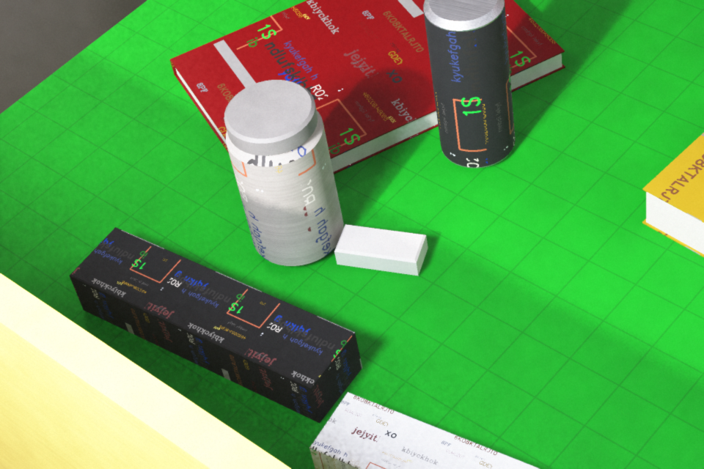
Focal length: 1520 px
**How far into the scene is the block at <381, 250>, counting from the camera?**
about 39.7 inches

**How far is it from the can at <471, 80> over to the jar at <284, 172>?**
about 5.7 inches

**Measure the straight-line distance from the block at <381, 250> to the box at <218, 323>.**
about 4.9 inches

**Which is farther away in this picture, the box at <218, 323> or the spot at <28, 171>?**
the spot at <28, 171>

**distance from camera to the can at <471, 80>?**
about 39.6 inches

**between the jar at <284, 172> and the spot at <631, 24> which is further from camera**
the spot at <631, 24>

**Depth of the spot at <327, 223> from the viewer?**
about 39.7 inches

